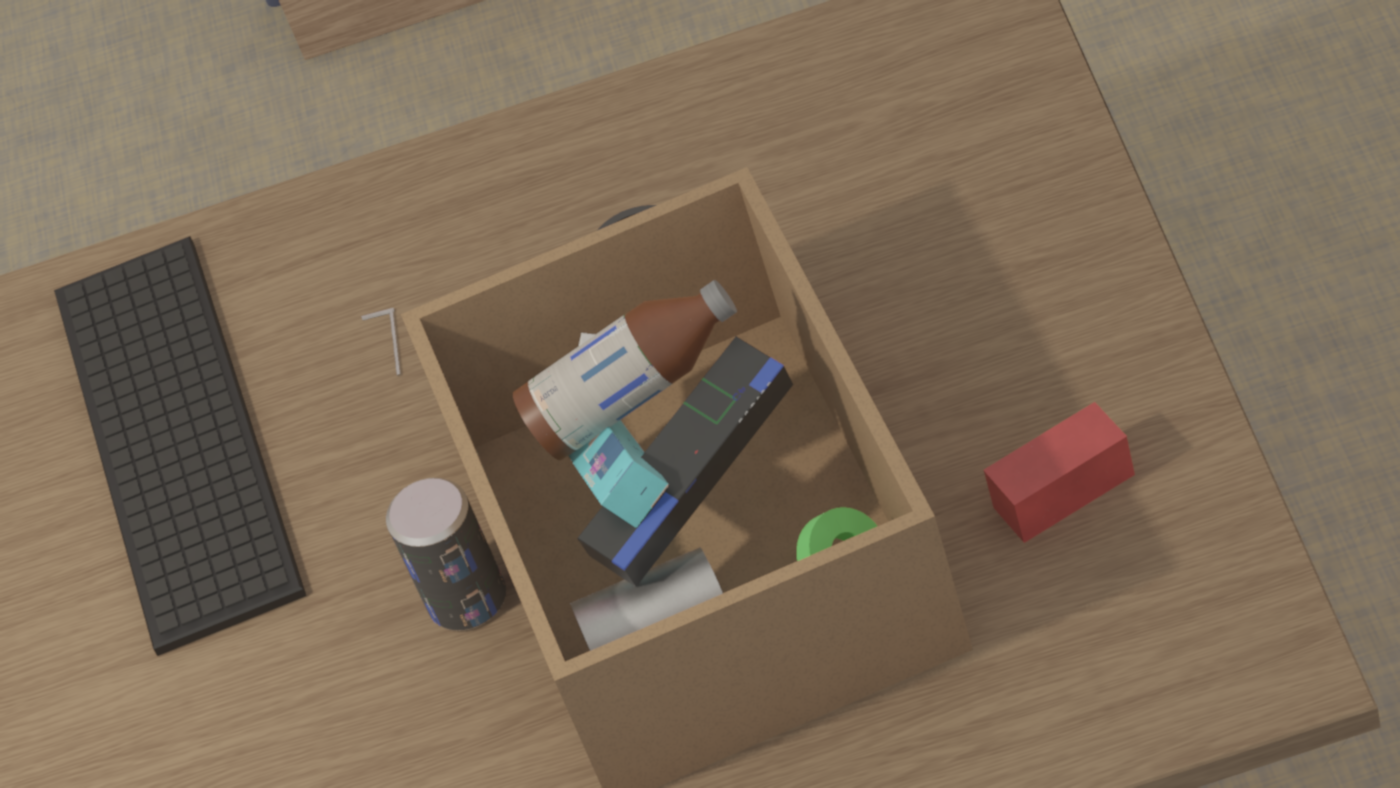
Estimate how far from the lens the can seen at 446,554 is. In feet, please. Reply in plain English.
The camera sees the can seen at 446,554 at a depth of 9.1 ft.
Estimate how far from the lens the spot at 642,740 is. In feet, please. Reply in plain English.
The camera sees the spot at 642,740 at a depth of 8.8 ft.
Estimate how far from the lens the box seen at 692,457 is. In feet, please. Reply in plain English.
The camera sees the box seen at 692,457 at a depth of 8.9 ft.
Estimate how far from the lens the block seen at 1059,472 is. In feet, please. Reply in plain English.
The camera sees the block seen at 1059,472 at a depth of 9.1 ft.
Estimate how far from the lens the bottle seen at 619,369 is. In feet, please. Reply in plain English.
The camera sees the bottle seen at 619,369 at a depth of 9.0 ft.
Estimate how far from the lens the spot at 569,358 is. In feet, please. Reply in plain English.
The camera sees the spot at 569,358 at a depth of 9.0 ft.
